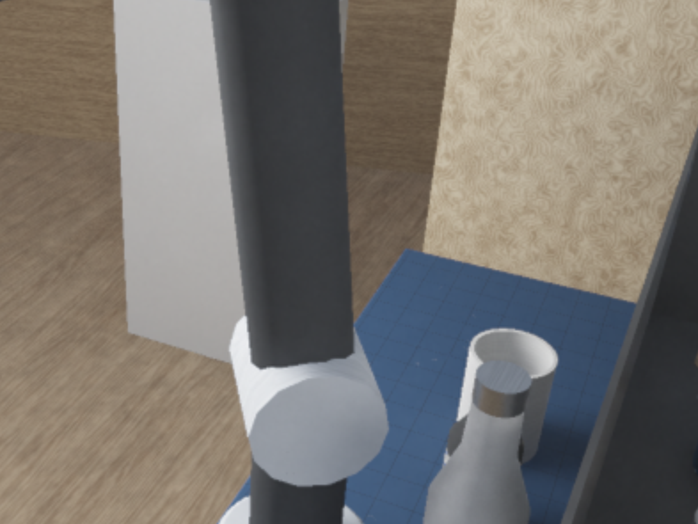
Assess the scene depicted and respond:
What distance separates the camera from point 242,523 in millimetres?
716

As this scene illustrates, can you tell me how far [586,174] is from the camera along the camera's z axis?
1193 millimetres

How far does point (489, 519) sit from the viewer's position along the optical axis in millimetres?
585

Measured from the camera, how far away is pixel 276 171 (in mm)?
524

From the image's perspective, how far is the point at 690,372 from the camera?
3.242 feet

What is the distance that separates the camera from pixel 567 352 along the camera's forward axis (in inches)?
39.54

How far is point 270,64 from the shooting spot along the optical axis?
49.4 cm

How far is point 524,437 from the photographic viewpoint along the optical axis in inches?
33.06

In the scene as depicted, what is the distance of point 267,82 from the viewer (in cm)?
49.9
